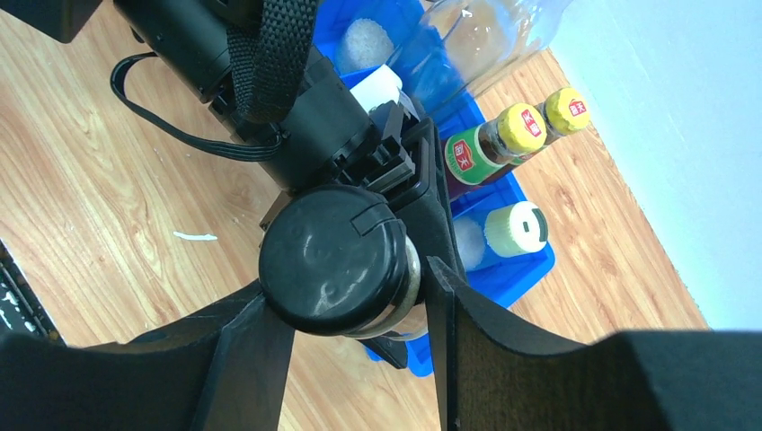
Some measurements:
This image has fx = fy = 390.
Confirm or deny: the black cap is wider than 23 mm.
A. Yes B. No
A
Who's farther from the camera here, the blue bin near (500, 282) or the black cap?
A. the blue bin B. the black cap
A
